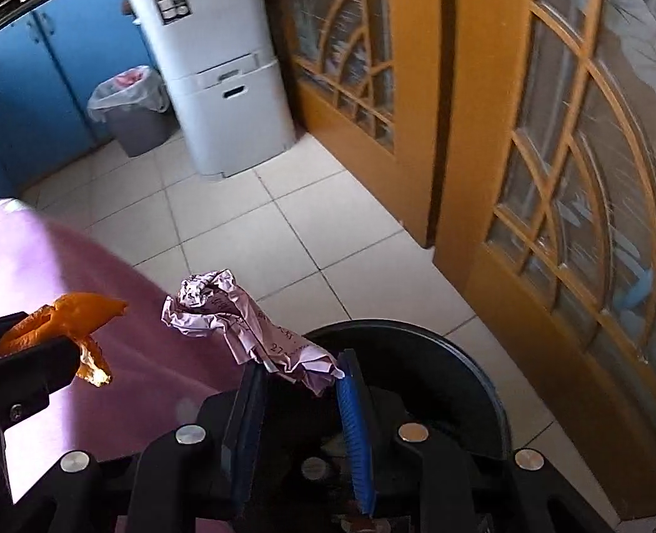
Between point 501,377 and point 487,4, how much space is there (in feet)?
2.18

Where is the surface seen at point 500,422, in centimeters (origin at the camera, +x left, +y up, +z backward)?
(-12.6, -11.2, -24.0)

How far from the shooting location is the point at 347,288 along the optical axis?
880 mm

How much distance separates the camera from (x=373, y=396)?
0.10 metres

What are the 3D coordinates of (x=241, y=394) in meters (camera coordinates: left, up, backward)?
(0.022, -0.034, -0.095)

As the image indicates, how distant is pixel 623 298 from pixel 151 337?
1.935 feet

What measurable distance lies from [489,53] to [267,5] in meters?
0.84

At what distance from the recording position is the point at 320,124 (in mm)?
1130

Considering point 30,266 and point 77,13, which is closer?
point 30,266

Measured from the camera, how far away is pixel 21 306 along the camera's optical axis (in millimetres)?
181

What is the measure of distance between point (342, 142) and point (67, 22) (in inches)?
46.19

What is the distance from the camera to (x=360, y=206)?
3.390 ft

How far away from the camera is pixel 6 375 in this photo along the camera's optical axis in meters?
0.07

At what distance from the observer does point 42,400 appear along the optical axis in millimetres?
83

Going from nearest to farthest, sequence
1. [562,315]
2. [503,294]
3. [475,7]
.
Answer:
1. [475,7]
2. [562,315]
3. [503,294]

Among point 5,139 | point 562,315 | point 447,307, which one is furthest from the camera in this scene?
point 5,139

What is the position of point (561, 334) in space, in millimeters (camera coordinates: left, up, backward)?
(-389, -113, -545)

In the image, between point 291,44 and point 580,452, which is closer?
point 580,452

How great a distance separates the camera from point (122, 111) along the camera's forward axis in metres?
1.19

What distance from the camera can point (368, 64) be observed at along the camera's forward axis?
2.377ft

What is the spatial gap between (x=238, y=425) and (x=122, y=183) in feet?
4.68

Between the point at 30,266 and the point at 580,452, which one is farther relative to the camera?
the point at 580,452

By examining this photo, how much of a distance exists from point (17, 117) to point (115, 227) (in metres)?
0.77
